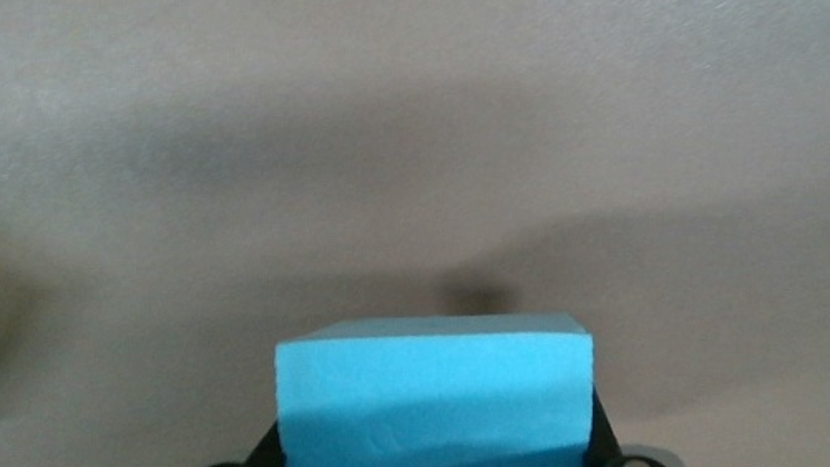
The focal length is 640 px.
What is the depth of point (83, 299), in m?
0.220
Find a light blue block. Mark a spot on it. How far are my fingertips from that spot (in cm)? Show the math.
Where the fingertips would meet: at (447, 404), depth: about 16.4 cm
Light blue block: at (437, 432), depth: about 11.8 cm
Forward = object depth - fingertip depth = 11.8 - 16.4 = -4.6 cm
Right of the fingertips: about 0.1 cm
Down from the fingertips: about -1.1 cm
Total distance = sqrt(forward^2 + right^2 + down^2) = sqrt((-4.6)^2 + 0.1^2 + (-1.1)^2) = 4.7 cm
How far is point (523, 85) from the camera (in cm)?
20.6
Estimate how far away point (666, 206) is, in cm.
21.2
